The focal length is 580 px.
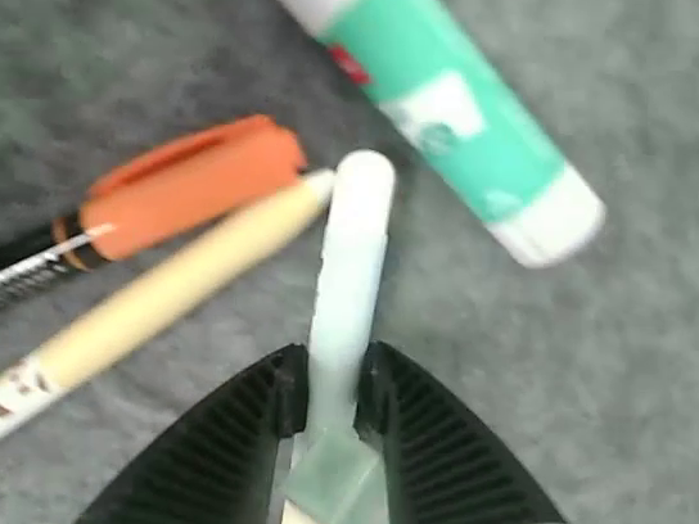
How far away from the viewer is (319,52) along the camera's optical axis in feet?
0.385

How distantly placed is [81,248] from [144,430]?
0.047m

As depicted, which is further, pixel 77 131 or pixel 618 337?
pixel 618 337

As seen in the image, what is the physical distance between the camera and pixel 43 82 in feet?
0.374

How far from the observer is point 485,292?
133mm

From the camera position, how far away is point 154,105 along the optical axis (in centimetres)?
11.7

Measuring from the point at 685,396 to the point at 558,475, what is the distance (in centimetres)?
3.8

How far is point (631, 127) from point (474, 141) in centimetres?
4.5

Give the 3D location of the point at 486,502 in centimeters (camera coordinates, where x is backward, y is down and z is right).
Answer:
(-8.3, 3.5, 2.0)

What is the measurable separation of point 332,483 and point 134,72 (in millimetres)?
91

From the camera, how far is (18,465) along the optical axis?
133 millimetres

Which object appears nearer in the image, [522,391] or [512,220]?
[512,220]

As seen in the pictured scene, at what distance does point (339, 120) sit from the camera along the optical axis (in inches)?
4.75

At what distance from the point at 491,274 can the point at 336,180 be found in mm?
43

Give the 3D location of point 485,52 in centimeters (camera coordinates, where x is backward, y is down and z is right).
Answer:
(-12.0, -4.4, 2.8)

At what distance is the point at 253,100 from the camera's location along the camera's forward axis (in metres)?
0.118

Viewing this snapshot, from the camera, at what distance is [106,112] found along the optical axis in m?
0.116

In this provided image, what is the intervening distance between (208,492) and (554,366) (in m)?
0.089

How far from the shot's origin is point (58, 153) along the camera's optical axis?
0.385 feet

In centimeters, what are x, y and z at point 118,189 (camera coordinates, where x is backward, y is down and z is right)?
(-11.2, -1.4, -4.4)

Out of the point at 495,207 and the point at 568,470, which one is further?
the point at 568,470
